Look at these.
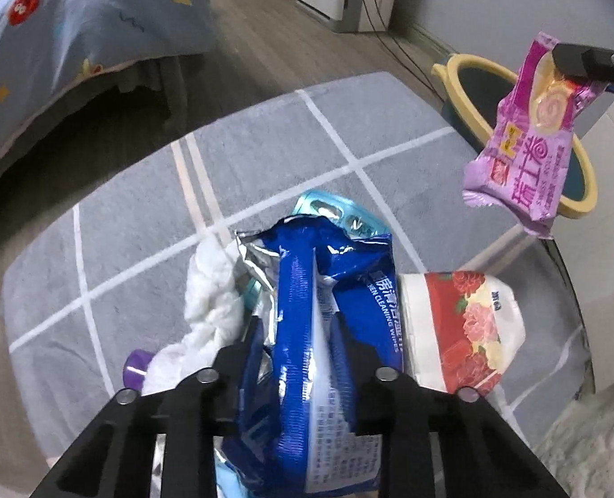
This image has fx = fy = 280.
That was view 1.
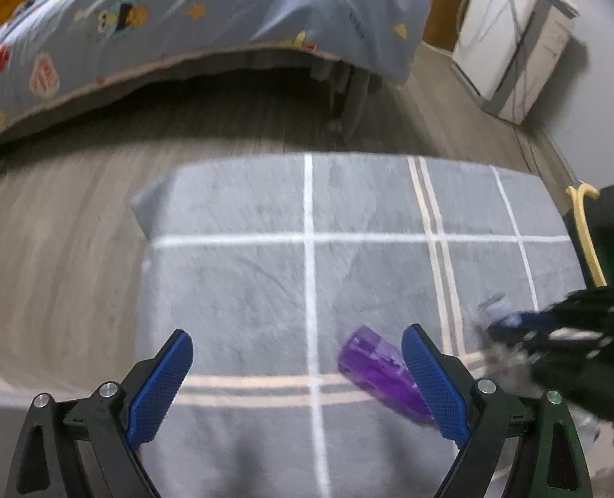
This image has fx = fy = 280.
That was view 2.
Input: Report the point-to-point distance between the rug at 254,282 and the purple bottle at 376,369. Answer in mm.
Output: I get 116 mm.
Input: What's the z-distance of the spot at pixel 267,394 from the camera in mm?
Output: It's 178 mm away.
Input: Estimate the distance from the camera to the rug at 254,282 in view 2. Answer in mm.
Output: Close to 216 mm.
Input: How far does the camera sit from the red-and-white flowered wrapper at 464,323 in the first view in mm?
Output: Roughly 150 mm.
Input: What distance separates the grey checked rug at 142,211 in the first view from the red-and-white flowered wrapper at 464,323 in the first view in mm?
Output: Looks like 251 mm.
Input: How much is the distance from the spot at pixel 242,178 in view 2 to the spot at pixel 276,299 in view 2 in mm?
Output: That's roughly 125 mm.
